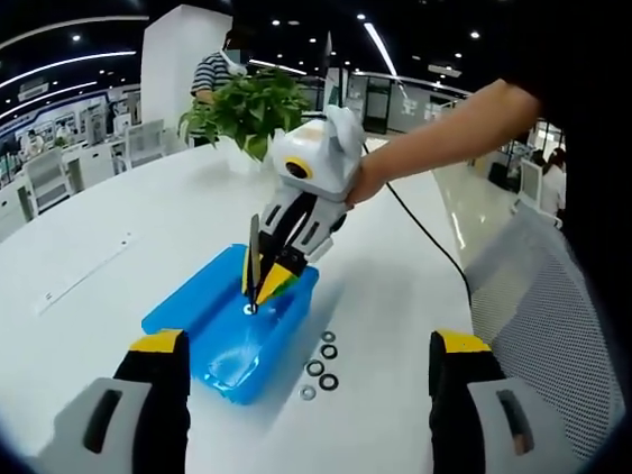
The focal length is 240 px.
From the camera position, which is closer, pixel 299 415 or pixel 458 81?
pixel 299 415

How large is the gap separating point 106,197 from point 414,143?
828 millimetres

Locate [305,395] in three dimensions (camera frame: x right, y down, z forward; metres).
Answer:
(-0.008, 0.149, 0.187)

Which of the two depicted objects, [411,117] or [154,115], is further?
[411,117]

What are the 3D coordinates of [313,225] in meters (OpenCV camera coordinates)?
(-0.002, -0.012, 0.234)

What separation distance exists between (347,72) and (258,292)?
6.49m

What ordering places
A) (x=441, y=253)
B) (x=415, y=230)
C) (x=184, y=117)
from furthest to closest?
(x=184, y=117) → (x=415, y=230) → (x=441, y=253)

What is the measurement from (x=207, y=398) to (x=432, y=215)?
585 millimetres

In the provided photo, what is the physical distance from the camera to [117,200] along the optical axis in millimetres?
506

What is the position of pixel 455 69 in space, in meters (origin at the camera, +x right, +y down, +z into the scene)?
(3.247, -3.776, 3.699)

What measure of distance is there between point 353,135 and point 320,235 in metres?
0.10

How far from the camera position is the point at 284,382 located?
19.7cm

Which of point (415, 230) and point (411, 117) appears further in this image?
point (411, 117)

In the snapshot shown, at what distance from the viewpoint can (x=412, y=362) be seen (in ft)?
0.72

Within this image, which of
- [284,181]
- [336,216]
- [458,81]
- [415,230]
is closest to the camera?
[336,216]

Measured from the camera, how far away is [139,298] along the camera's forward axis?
0.831 ft

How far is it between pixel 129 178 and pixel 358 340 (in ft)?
3.07

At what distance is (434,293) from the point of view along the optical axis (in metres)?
0.31

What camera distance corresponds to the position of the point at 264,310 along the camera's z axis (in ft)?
0.89

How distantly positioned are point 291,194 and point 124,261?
0.32 metres

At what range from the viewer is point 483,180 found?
4.16m

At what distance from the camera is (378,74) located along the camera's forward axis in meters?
4.85

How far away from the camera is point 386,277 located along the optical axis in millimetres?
342
